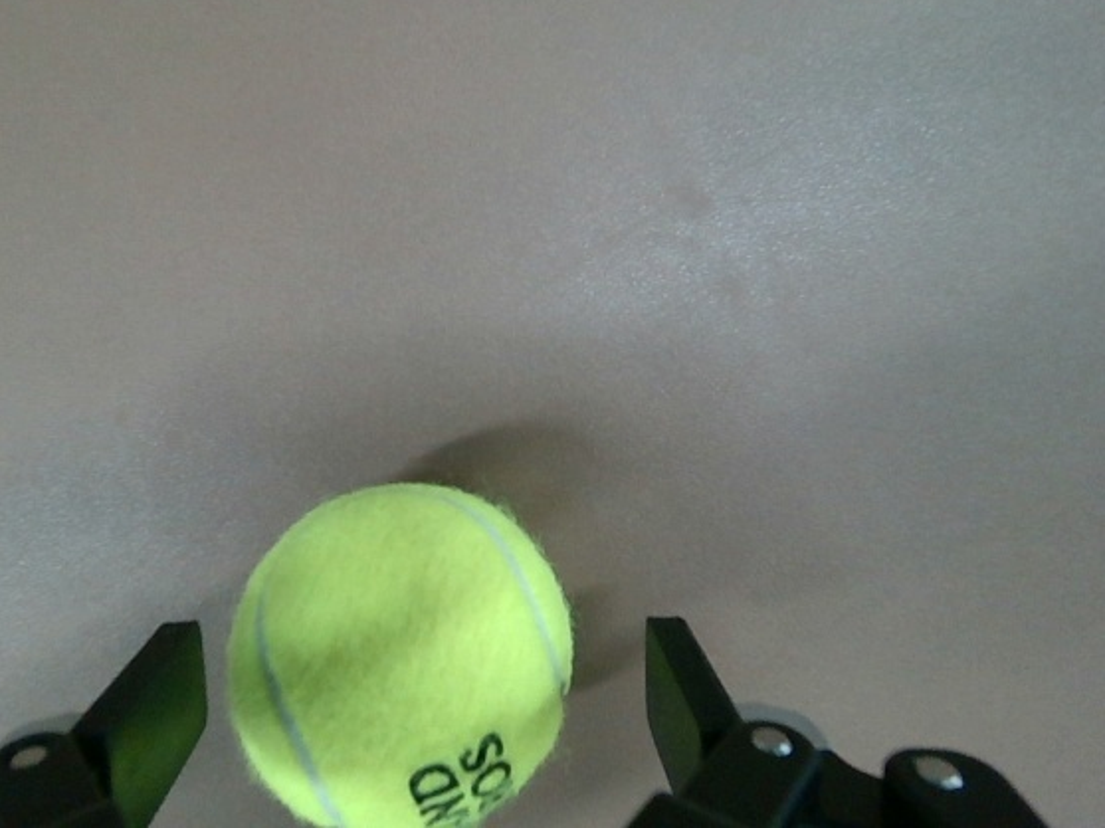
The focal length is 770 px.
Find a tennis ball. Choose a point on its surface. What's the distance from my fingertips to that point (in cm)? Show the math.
Where the fingertips would meet: at (425, 634), depth ≈ 16.4 cm
Tennis ball: at (402, 634), depth ≈ 12.9 cm
Ahead = object depth - fingertip depth = 12.9 - 16.4 = -3.5 cm
Right of the fingertips ≈ -0.1 cm
Down from the fingertips ≈ -1.3 cm
Straight-line distance = √(ahead² + right² + down²) = √((-3.5)² + (-0.1)² + (-1.3)²) = 3.7 cm
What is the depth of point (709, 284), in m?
0.182
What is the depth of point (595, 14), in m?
0.184
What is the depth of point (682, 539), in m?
0.183
